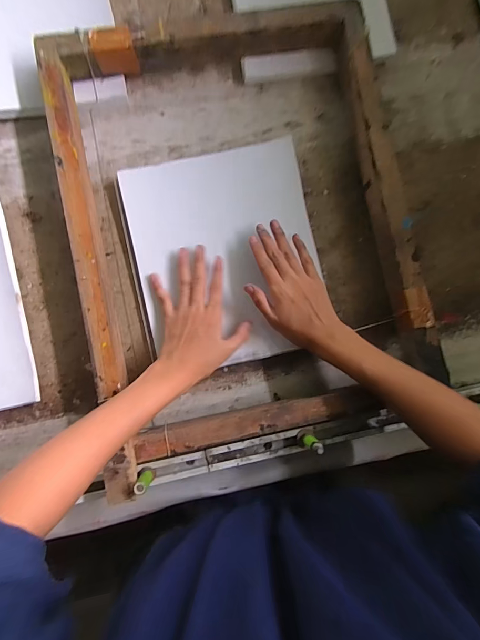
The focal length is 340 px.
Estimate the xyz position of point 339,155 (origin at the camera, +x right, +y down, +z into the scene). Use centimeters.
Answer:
(13.5, -22.1, 47.7)

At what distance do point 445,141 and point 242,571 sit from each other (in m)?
0.576

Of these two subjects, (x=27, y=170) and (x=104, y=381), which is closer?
(x=104, y=381)

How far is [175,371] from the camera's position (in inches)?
14.32

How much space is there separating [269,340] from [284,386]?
0.213 feet

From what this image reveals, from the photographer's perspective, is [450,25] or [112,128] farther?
[450,25]

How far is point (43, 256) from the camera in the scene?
0.432 meters

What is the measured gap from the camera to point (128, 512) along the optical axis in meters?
0.409

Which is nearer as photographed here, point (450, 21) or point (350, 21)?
point (350, 21)

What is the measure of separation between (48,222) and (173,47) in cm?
26.5

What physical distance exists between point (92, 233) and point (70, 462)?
0.815 ft

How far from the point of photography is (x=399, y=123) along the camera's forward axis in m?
0.493

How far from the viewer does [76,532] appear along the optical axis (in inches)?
15.15

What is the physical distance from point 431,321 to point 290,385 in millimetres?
183

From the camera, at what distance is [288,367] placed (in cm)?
43.8

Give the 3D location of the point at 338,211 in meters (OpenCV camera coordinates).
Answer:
(0.132, -0.143, 0.468)

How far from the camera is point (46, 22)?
455mm

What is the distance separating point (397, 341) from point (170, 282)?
30.2 centimetres

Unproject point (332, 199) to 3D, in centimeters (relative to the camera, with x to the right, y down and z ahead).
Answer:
(12.4, -16.0, 47.0)

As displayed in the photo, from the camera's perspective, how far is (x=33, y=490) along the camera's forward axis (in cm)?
25.8

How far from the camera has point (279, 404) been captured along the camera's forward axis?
0.388m

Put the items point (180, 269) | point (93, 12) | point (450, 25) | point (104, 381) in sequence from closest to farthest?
point (104, 381), point (180, 269), point (93, 12), point (450, 25)

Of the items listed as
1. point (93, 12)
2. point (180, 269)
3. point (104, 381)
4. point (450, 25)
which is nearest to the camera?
point (104, 381)
